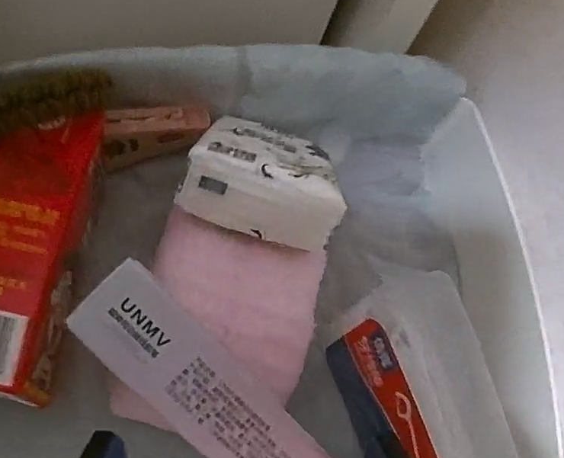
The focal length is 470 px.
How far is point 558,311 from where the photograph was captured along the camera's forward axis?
192 mm

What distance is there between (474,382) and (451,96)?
13.3 centimetres

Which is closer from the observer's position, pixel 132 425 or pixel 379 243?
pixel 132 425

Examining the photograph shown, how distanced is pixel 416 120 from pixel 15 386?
21.3cm

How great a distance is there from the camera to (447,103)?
216 mm

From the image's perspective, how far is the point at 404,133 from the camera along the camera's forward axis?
0.237 m

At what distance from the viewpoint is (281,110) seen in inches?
9.05

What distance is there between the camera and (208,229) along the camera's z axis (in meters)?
0.187

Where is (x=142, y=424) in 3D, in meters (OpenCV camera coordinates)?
(-0.051, 0.070, 0.154)

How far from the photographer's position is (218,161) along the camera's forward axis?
0.174m

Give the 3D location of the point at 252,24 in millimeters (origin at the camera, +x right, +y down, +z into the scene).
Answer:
(-15, -125, 264)

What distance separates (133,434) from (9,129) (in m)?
0.133

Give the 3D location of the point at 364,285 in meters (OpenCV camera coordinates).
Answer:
(0.036, 0.024, 0.200)

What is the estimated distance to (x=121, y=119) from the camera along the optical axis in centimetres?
20.3

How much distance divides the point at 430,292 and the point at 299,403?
7.8cm

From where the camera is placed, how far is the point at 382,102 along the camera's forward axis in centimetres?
22.9

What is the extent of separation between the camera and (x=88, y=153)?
0.175 meters

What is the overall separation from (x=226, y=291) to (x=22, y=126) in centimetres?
11.0

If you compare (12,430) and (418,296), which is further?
(418,296)
